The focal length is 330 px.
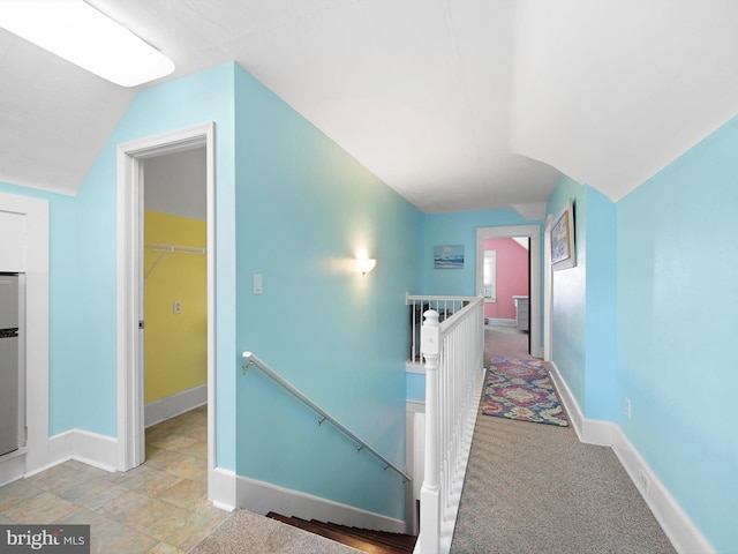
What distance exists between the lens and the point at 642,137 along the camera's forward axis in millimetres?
1602

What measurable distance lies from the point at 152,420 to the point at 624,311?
3.78 m

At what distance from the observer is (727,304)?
1.24m

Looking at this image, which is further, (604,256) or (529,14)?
(604,256)

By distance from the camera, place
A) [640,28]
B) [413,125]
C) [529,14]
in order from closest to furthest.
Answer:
1. [640,28]
2. [529,14]
3. [413,125]

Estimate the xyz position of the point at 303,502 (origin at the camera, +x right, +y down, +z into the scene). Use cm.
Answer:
(-43, 150, 220)

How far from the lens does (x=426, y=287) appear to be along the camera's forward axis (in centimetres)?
577

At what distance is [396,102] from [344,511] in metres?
3.16

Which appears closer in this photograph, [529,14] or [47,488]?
[529,14]

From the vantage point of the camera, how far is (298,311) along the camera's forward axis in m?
2.28

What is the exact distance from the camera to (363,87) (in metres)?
1.99

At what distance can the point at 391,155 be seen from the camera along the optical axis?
10.2 ft

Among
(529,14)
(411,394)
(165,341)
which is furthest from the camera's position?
(411,394)

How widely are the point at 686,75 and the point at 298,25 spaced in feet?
5.08

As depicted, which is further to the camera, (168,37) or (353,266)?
(353,266)

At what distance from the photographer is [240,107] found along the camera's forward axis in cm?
179

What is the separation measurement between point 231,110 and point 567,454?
3065mm

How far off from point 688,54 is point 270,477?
8.74 feet

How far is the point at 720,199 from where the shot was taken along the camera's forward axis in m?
1.28

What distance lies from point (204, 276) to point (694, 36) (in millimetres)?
3690

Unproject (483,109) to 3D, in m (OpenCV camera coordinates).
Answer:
(0.77, -1.13, 2.23)

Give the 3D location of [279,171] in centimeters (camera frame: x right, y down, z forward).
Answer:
(-56, -67, 210)

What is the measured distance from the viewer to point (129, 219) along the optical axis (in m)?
2.05
